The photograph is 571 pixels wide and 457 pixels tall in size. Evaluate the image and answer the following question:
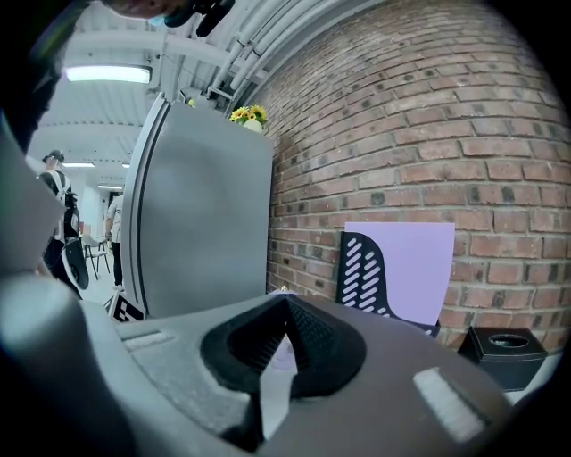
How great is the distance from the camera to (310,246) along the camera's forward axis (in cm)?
52.2

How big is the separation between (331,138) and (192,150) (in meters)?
0.527

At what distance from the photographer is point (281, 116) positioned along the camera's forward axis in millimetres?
738

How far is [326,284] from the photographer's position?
45.6 centimetres

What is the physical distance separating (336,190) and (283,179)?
1.056 feet

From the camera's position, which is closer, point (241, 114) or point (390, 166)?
point (390, 166)

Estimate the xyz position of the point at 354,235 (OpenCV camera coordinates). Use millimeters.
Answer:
(171, 23, 307)

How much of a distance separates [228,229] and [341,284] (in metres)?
0.430

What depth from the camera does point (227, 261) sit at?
0.501m

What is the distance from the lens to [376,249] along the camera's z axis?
264mm

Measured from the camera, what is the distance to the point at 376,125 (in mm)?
333

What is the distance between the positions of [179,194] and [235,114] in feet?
1.626

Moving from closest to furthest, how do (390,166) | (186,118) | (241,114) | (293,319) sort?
(293,319)
(390,166)
(186,118)
(241,114)

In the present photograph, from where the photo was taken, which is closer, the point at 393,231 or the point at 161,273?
the point at 393,231

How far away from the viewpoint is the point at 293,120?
2.135 ft

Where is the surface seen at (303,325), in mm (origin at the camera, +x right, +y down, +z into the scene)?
(13, 68, 80)

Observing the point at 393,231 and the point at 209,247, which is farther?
the point at 209,247

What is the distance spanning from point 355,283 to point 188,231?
52.6 centimetres

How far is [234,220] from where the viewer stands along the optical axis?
51.8 cm

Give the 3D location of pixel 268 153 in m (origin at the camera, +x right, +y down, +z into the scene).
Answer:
(-0.080, -0.359, 0.619)

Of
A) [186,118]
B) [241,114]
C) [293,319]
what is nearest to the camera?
[293,319]

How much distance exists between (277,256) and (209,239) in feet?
1.123

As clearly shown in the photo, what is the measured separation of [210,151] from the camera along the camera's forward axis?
0.439 metres
